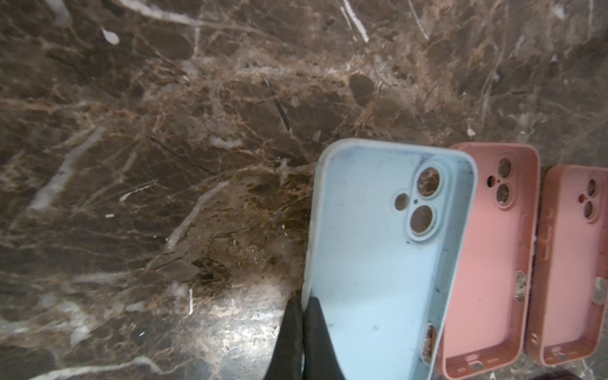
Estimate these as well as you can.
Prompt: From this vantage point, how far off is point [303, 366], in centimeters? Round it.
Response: The estimated depth of point [303, 366] from the camera is 7 cm.

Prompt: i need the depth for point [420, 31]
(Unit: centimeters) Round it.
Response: The range from the camera to point [420, 31] is 13 cm.

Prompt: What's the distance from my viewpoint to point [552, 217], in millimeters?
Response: Looking through the camera, point [552, 217] is about 165 mm away.

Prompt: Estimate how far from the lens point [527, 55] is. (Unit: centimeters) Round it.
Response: The camera is separated from point [527, 55] by 15 cm.

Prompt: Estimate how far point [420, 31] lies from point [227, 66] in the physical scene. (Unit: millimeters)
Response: distance from point [227, 66] to point [420, 31] is roughly 117 mm

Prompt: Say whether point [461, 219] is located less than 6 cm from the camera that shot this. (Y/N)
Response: N

